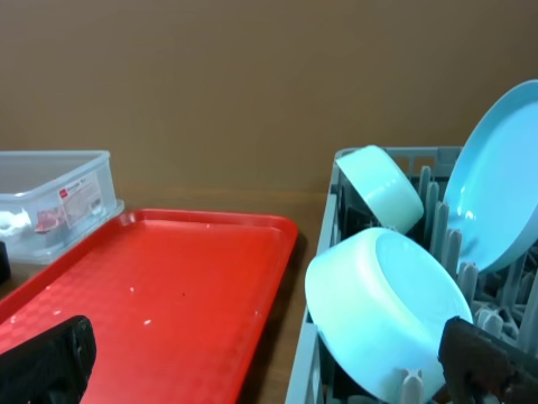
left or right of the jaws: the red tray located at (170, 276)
left
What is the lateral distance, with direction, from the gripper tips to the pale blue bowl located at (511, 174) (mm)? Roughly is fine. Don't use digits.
two hundred thirty-three millimetres to the right
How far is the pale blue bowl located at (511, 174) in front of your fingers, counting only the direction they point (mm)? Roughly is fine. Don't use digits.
two hundred fifty-six millimetres
